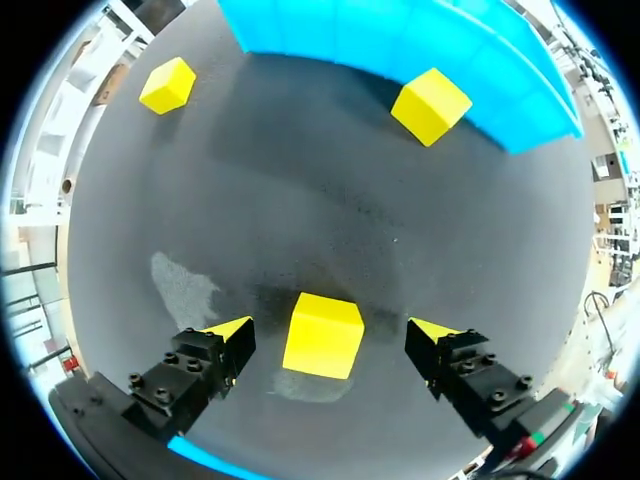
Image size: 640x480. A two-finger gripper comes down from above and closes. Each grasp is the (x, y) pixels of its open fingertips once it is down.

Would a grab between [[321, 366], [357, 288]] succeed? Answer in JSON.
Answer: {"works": true}

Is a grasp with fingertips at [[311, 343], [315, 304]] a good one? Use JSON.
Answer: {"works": false, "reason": "too_narrow"}

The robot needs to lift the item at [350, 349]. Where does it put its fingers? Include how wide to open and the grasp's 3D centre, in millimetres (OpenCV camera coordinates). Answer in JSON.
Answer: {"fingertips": [[273, 314], [371, 335]], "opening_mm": 53, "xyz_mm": [-3, 42, 103]}

